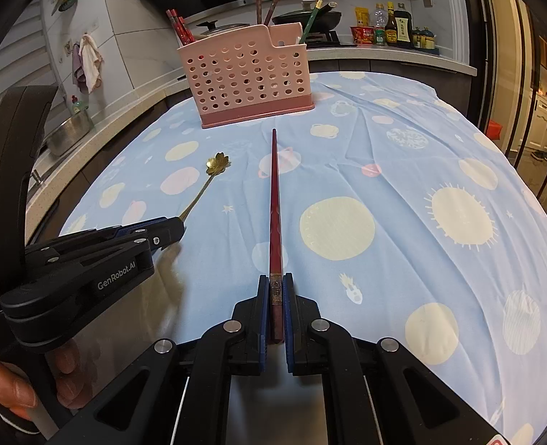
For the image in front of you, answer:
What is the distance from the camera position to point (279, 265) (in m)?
0.133

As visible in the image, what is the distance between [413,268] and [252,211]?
0.122 metres

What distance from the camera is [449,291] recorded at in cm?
9.6

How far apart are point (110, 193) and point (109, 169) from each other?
12.3 centimetres

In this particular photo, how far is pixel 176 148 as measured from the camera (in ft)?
0.973

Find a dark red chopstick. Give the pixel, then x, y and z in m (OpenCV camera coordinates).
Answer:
(275, 201), at (0.002, -0.016, 0.170)

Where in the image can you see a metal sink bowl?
(68, 130)

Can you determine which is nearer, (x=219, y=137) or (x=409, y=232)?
(x=409, y=232)

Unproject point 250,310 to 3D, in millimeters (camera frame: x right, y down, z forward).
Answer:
(-10, 37, 88)

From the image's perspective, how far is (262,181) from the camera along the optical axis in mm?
196

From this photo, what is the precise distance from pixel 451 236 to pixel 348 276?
85mm

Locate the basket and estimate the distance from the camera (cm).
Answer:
(247, 75), 26.7 cm

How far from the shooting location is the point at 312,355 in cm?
6.4

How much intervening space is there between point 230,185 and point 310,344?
0.161 metres

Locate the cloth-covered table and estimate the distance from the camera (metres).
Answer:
(419, 165), 0.175 metres

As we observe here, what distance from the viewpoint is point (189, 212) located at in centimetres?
18.7

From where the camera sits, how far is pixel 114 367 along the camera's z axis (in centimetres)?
9.8

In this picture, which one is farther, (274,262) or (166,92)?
(166,92)

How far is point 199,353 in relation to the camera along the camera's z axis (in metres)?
0.059

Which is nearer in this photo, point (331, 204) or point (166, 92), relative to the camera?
point (331, 204)

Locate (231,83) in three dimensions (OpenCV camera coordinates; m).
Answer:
(-0.062, -0.203, 0.279)
